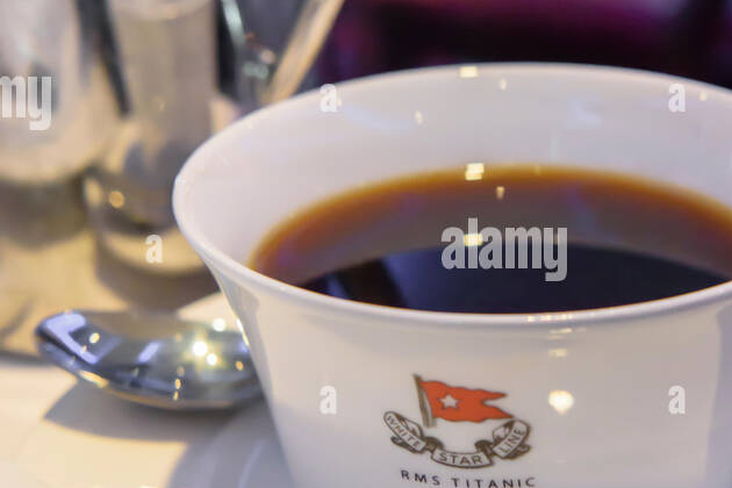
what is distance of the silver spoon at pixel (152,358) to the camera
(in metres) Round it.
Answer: 0.33 m
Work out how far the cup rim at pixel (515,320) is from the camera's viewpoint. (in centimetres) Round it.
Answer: 27 cm
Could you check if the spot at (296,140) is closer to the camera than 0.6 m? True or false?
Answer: true
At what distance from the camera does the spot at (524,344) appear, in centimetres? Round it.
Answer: 27 cm
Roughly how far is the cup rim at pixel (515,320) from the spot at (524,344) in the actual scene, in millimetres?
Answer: 5 mm
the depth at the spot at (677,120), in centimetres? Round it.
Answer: 34 cm
